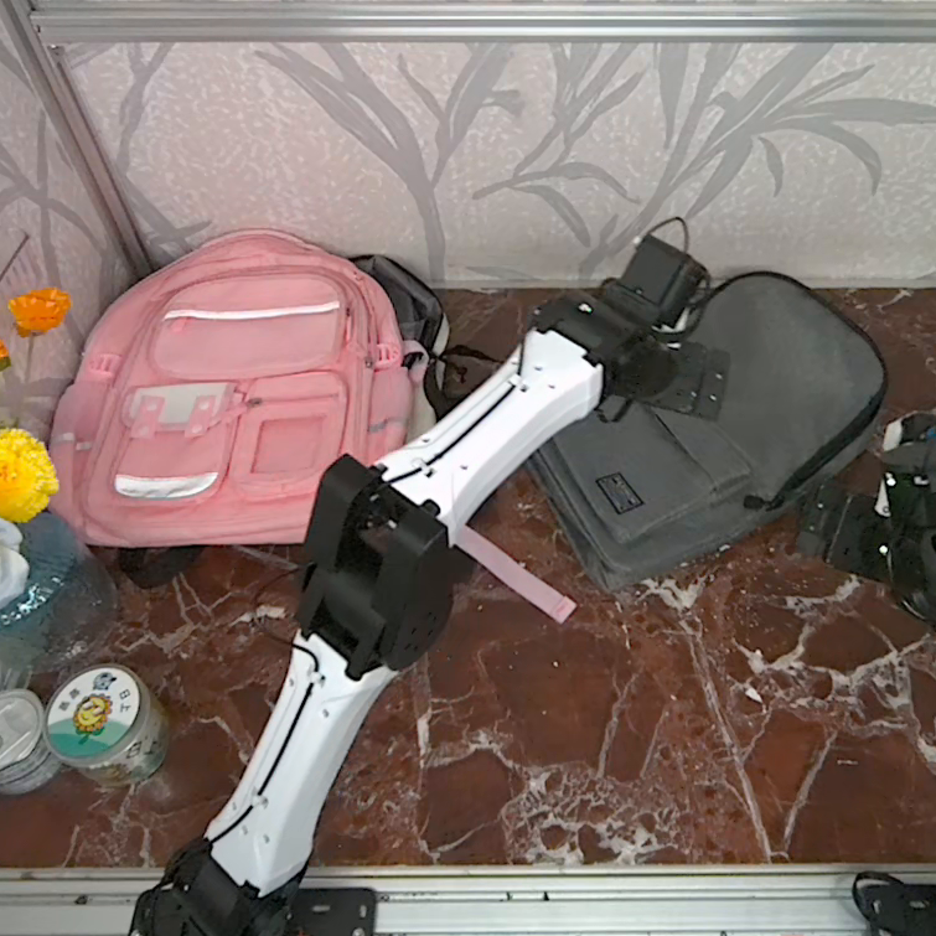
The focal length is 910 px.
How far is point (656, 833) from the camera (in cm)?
80.6
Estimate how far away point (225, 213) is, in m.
1.183
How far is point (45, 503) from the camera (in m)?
0.692
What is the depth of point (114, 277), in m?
1.192
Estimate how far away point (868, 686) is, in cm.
89.3
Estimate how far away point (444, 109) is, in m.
1.070
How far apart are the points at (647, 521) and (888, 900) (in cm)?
38.4
